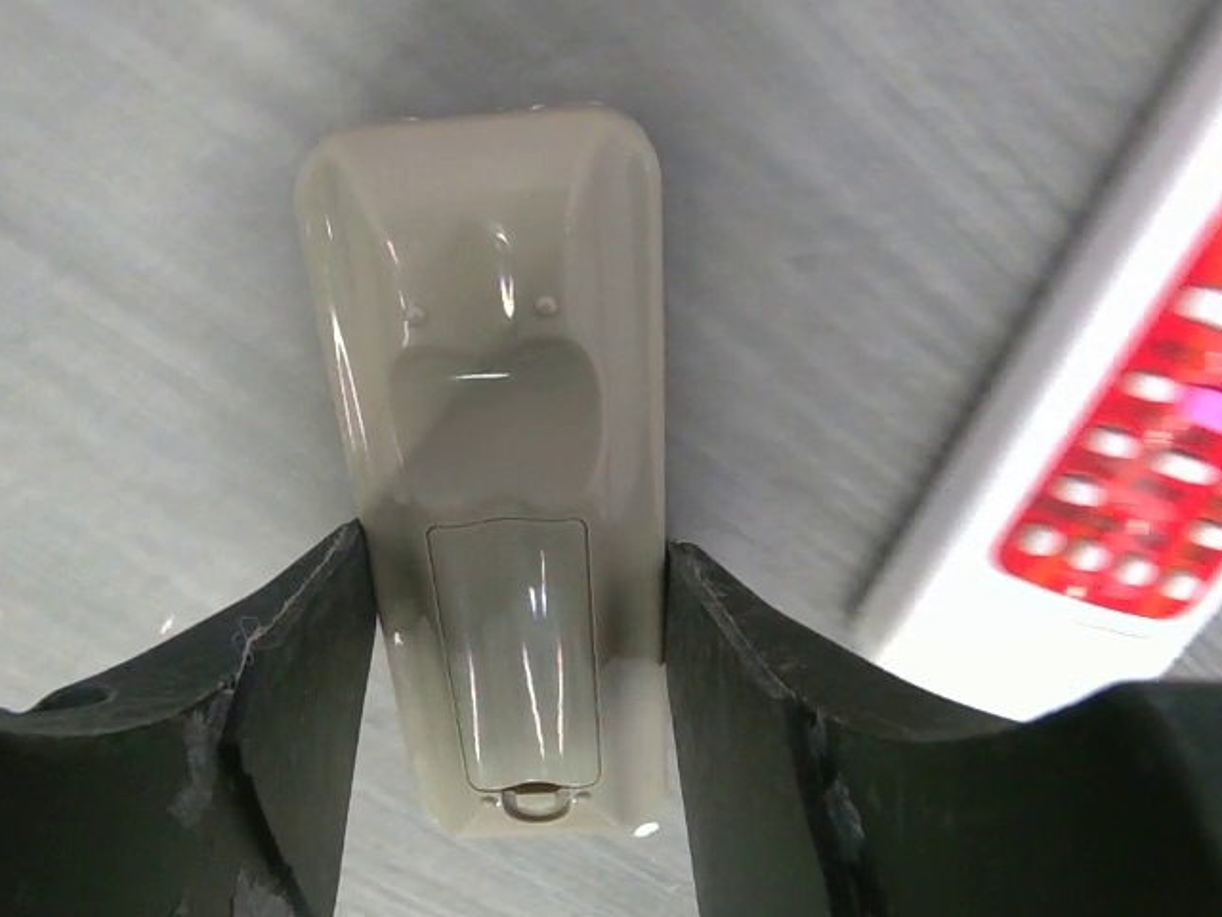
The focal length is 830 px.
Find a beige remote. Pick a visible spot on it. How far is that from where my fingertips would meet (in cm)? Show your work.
Where the fingertips would meet: at (520, 555), depth ≈ 14.9 cm
Beige remote: at (487, 325), depth ≈ 11.8 cm
Forward = object depth - fingertip depth = 11.8 - 14.9 = -3.1 cm
Right of the fingertips ≈ -0.4 cm
Down from the fingertips ≈ -3.6 cm
Straight-line distance = sqrt(forward^2 + right^2 + down^2) = sqrt((-3.1)^2 + (-0.4)^2 + (-3.6)^2) = 4.8 cm
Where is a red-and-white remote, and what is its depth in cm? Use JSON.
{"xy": [1194, 440], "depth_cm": 12.9}
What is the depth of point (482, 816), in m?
0.152
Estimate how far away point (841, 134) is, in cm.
12.5
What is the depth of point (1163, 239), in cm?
11.8
